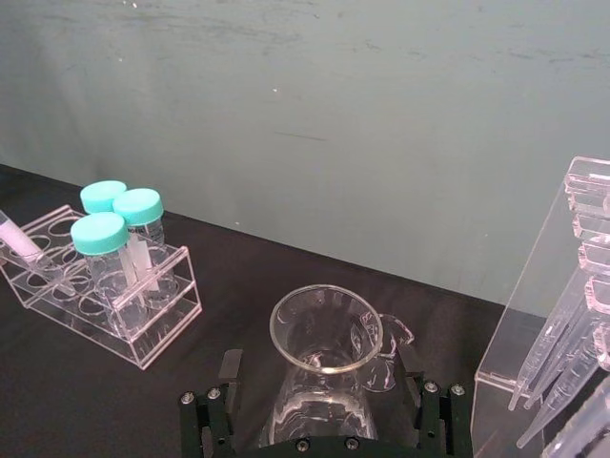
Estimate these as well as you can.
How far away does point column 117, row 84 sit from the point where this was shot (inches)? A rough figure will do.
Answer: Approx. 35in
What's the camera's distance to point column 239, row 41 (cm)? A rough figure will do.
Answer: Approx. 71cm
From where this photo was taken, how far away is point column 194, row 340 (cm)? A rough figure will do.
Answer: Approx. 33cm
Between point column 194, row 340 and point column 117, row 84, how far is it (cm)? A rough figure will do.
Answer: Approx. 80cm
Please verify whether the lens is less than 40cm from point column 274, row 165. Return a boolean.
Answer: False
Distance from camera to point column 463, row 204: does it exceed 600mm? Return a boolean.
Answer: True
